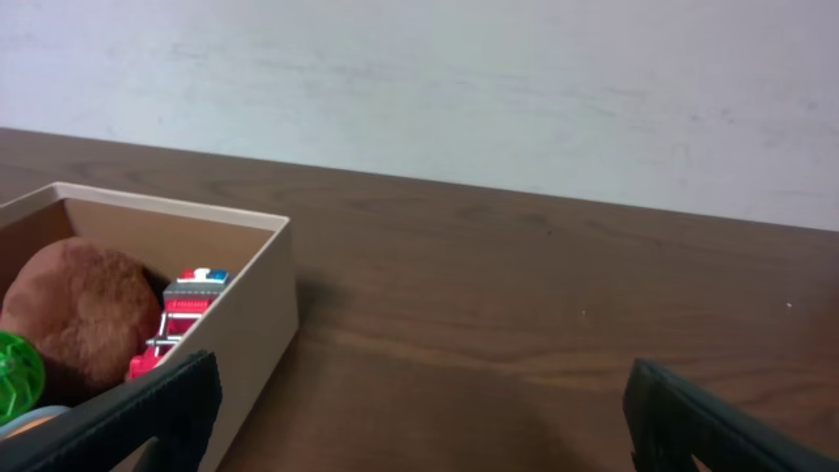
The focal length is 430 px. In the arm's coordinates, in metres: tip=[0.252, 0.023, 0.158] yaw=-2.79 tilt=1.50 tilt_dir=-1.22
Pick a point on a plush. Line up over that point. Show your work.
Plush: at (80, 302)
Going straight down, the gripper lands: below the image
Gap right in the image ≈ -0.193 m
Gap up in the image ≈ 0.128 m
Image right, in the arm's axes = (cos(yaw), sin(yaw)) = (cos(-2.79), sin(-2.79)) = (-0.939, -0.344)
Image up, in the arm's axes = (-sin(yaw), cos(yaw)) = (0.344, -0.939)
Move = gap right * image right + gap up * image up = -0.193 * (-0.939, -0.344) + 0.128 * (0.344, -0.939) = (0.225, -0.054) m
Goal = tip + move = (0.252, 0.023) + (0.225, -0.054) = (0.477, -0.031) m
Length of the move = sqrt(0.225^2 + (-0.054)^2) = 0.231 m
Lined up before the move (within 0.02 m)? 0.231 >= 0.02, so no
